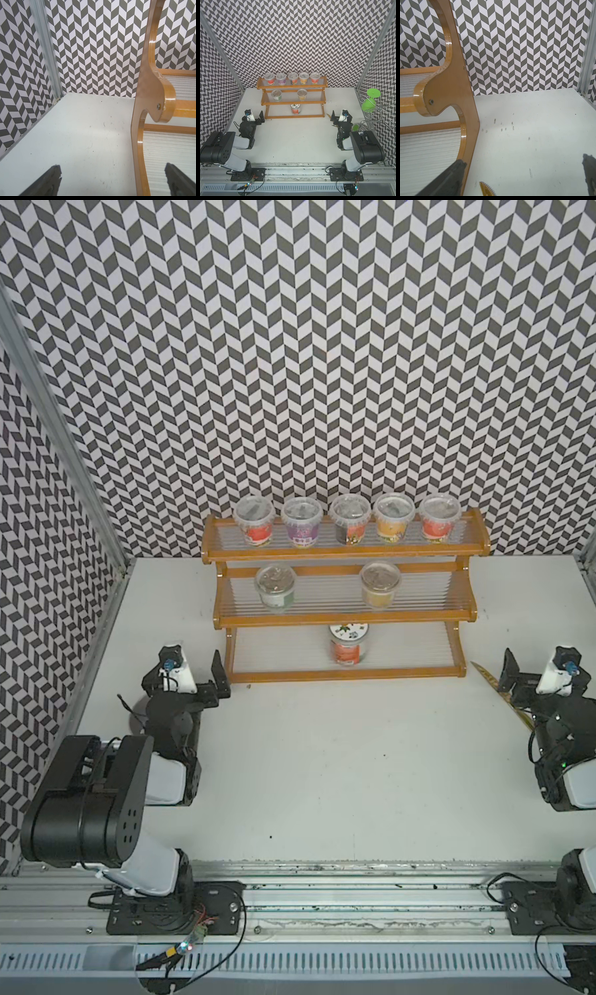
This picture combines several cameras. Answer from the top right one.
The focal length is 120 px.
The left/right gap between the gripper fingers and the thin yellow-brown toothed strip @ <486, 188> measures 55 millimetres left.
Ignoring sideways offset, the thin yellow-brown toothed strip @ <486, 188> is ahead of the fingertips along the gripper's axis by 53 millimetres.
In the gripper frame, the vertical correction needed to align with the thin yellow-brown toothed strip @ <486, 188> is 141 millimetres down.
